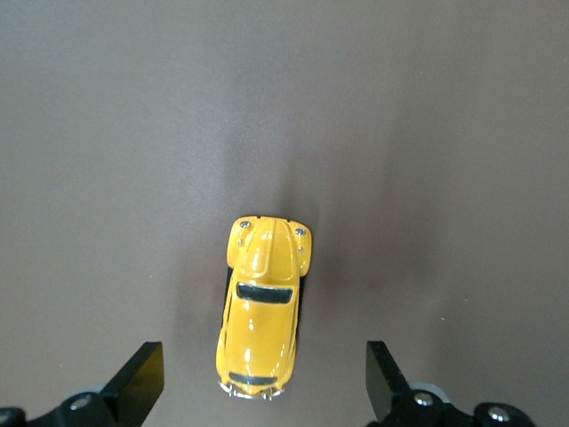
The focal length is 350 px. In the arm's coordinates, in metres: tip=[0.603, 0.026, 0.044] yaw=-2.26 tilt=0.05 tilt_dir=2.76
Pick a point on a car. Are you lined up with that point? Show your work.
Car: pixel (261, 307)
Going straight down, the gripper lands at: (267, 331)
Error right in the picture ≈ -0.002 m
Error up in the picture ≈ 0.012 m
Picture right, in the arm's axes = (cos(yaw), sin(yaw)) = (cos(-2.26), sin(-2.26)) = (-0.636, -0.772)
Picture up, in the arm's axes = (-sin(yaw), cos(yaw)) = (0.772, -0.636)
Move = error right * picture right + error up * picture up = -0.002 * (-0.636, -0.772) + 0.012 * (0.772, -0.636) = (0.011, -0.006) m
Target = tip + move = (0.603, 0.026) + (0.011, -0.006) = (0.614, 0.020) m
Length of the move = sqrt(0.011^2 + (-0.006)^2) = 0.013 m
Lined up (within 0.02 m)? 0.013 < 0.02, so yes
